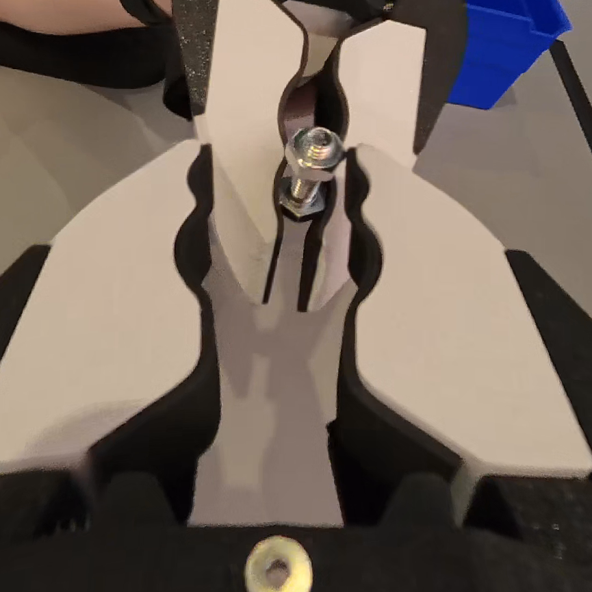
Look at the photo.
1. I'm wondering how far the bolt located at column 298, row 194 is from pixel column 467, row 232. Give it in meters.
Roughly 0.063 m.
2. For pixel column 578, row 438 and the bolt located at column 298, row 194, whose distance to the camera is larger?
I'd go with the bolt located at column 298, row 194.
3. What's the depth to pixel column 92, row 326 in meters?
It's roughly 0.079 m from the lens.
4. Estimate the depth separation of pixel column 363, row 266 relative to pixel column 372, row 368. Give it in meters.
0.024 m more distance.
